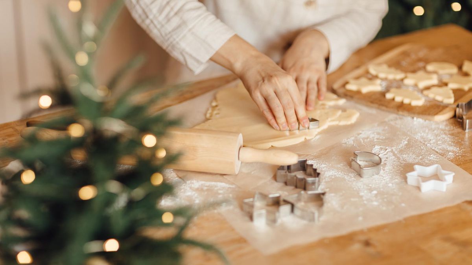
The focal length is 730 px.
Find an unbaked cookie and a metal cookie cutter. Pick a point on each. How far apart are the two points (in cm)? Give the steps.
Unbaked cookie: at (405, 96), depth ≈ 129.8 cm
Metal cookie cutter: at (266, 208), depth ≈ 98.8 cm
Offset across the image ≈ 31.0 cm
Depth offset = 129.8 − 98.8 = 31.0 cm
Total distance = √(offset across the image² + depth offset²) = √(31.0² + 31.0²) = 43.8 cm
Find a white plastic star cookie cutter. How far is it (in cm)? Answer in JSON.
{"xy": [428, 174], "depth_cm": 106.8}
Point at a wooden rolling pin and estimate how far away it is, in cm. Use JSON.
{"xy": [196, 149], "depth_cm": 104.3}
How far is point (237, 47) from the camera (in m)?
1.273
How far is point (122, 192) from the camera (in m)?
0.820
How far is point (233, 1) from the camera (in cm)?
143.8
